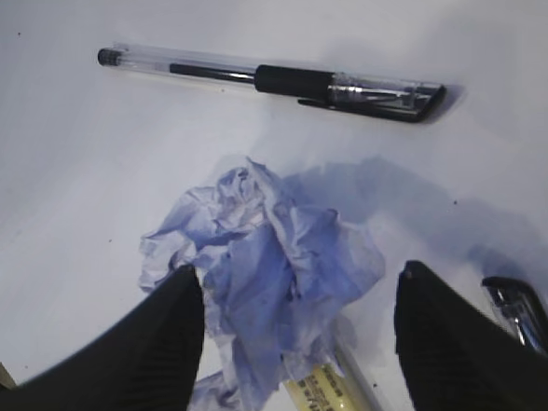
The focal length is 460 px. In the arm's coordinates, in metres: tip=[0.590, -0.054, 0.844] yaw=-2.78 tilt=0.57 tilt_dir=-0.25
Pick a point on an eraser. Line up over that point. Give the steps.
Eraser: at (326, 393)
Spot straight below the gripper: (308, 268)
Offset right in the image ≈ -0.005 m, ignoring height (the point only appears right of the landing spot because of the viewpoint)
Offset up in the image ≈ -0.053 m
Image right, in the arm's axes = (cos(yaw), sin(yaw)) = (cos(-2.78), sin(-2.78)) = (-0.935, -0.354)
Image up, in the arm's axes = (-sin(yaw), cos(yaw)) = (0.354, -0.935)
Move = offset right × image right + offset up × image up = -0.005 × (-0.935, -0.354) + (-0.053) × (0.354, -0.935) = (-0.014, 0.051) m
Target = tip + move = (0.590, -0.054) + (-0.014, 0.051) = (0.576, -0.003) m
Length of the move = √((-0.014)² + 0.051²) = 0.053 m
Lined up to begin with (within 0.02 m)? 0.053 ≥ 0.02, so no
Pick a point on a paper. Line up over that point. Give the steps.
Paper: at (270, 262)
Spot straight below the gripper: (308, 268)
Offset right in the image ≈ -0.010 m
Offset up in the image ≈ 0.001 m
Image right, in the arm's axes = (cos(yaw), sin(yaw)) = (cos(-2.78), sin(-2.78)) = (-0.935, -0.354)
Image up, in the arm's axes = (-sin(yaw), cos(yaw)) = (0.354, -0.935)
Move = offset right × image right + offset up × image up = -0.010 × (-0.935, -0.354) + 0.001 × (0.354, -0.935) = (0.010, 0.003) m
Target = tip + move = (0.590, -0.054) + (0.010, 0.003) = (0.600, -0.051) m
Length of the move = √(0.010² + 0.003²) = 0.010 m
Lined up to begin with (within 0.02 m)? 0.010 < 0.02, so yes
